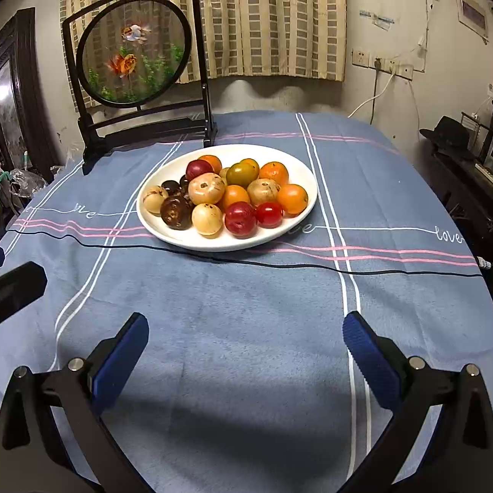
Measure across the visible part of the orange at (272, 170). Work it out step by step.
Real size ≈ 4.2 cm
Endpoints: (261, 167), (288, 176)
Apparent size = √((288 - 261)² + (176 - 167)²) = 28 px
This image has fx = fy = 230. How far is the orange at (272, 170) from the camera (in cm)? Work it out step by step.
Distance = focal length × real size / apparent size = 230 × 4.2 / 28 = 34.5 cm
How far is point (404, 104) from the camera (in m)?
0.823
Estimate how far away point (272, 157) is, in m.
0.376
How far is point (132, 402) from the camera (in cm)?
15.4
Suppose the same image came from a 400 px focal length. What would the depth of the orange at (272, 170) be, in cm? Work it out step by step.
Distance = focal length × real size / apparent size = 400 × 4.2 / 28 = 60.0 cm
